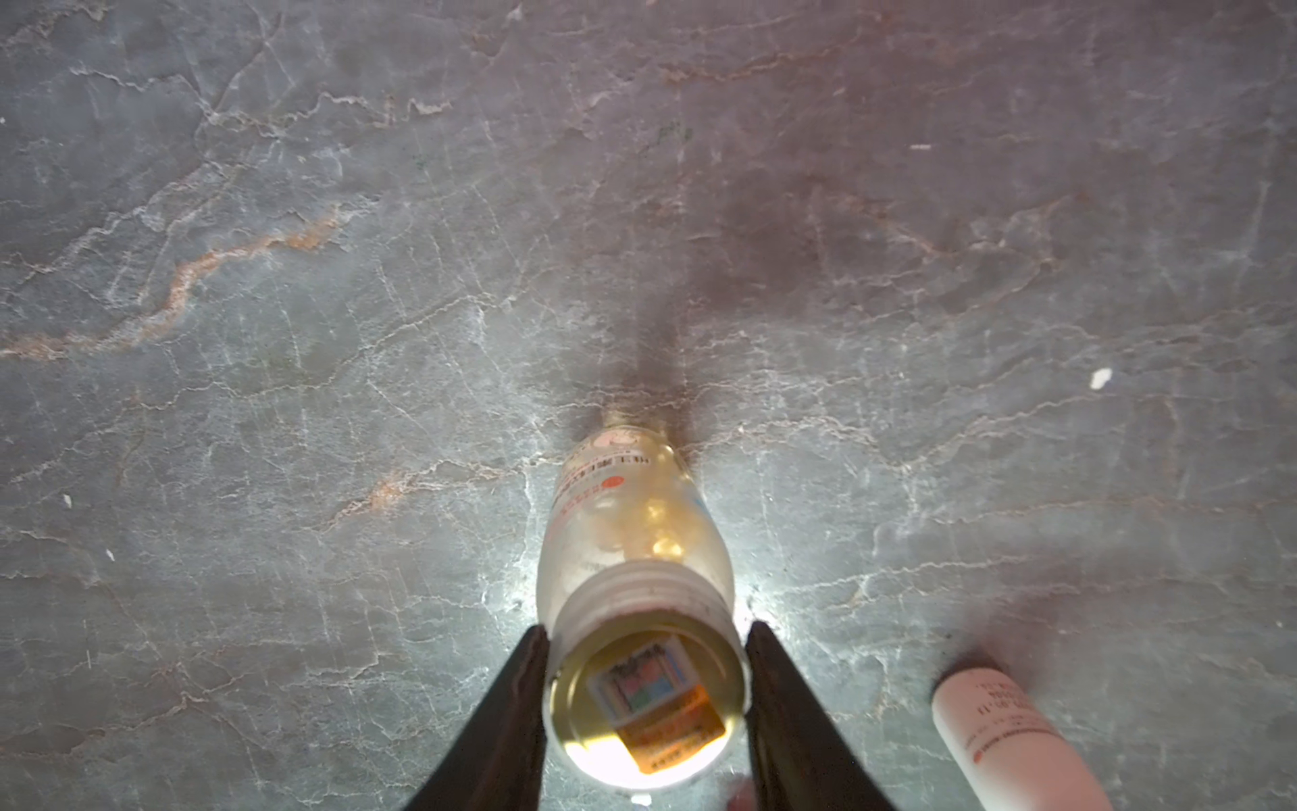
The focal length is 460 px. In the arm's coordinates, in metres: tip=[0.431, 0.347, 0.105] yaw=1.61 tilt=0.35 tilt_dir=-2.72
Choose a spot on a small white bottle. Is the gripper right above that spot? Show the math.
Small white bottle: pixel (1024, 770)
Where the gripper would land: (636, 654)
Offset right in the picture ≈ 0.117 m
Offset up in the picture ≈ -0.069 m
Picture right, in the arm's axes = (cos(yaw), sin(yaw)) = (cos(1.61), sin(1.61)) = (-0.039, 0.999)
Picture up, in the arm's axes = (-sin(yaw), cos(yaw)) = (-0.999, -0.039)
Move = offset right × picture right + offset up × picture up = 0.117 × (-0.039, 0.999) + (-0.069) × (-0.999, -0.039) = (0.064, 0.120) m
Goal = tip + move = (0.431, 0.347) + (0.064, 0.120) = (0.495, 0.467) m
Distance to move = √(0.064² + 0.120²) = 0.136 m
Lined up (within 0.02 m)? 0.136 ≥ 0.02, so no
